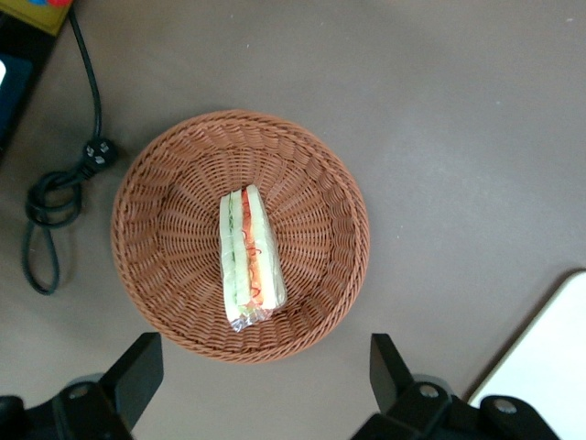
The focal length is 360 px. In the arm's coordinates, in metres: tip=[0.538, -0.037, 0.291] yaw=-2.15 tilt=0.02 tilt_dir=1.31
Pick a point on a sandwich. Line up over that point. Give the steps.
Sandwich: at (249, 257)
Going straight down, the gripper lands at: (289, 229)
Error right in the picture ≈ -0.038 m
Error up in the picture ≈ -0.014 m
Picture right, in the arm's axes = (cos(yaw), sin(yaw)) = (cos(-2.15), sin(-2.15)) = (-0.547, -0.837)
Picture up, in the arm's axes = (-sin(yaw), cos(yaw)) = (0.837, -0.547)
Move = error right × picture right + error up × picture up = -0.038 × (-0.547, -0.837) + (-0.014) × (0.837, -0.547) = (0.009, 0.039) m
Target = tip + move = (0.538, -0.037) + (0.009, 0.039) = (0.547, 0.002) m
Length of the move = √(0.009² + 0.039²) = 0.040 m
Lined up before moving (within 0.02 m)? 0.040 ≥ 0.02, so no
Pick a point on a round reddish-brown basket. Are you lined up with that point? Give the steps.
Round reddish-brown basket: at (165, 183)
Going straight down, the gripper lands at: (289, 229)
Error right in the picture ≈ -0.147 m
Error up in the picture ≈ 0.055 m
Picture right, in the arm's axes = (cos(yaw), sin(yaw)) = (cos(-2.15), sin(-2.15)) = (-0.547, -0.837)
Picture up, in the arm's axes = (-sin(yaw), cos(yaw)) = (0.837, -0.547)
Move = error right × picture right + error up × picture up = -0.147 × (-0.547, -0.837) + 0.055 × (0.837, -0.547) = (0.126, 0.093) m
Target = tip + move = (0.538, -0.037) + (0.126, 0.093) = (0.664, 0.056) m
Length of the move = √(0.126² + 0.093²) = 0.157 m
Lined up (within 0.02 m)? 0.157 ≥ 0.02, so no
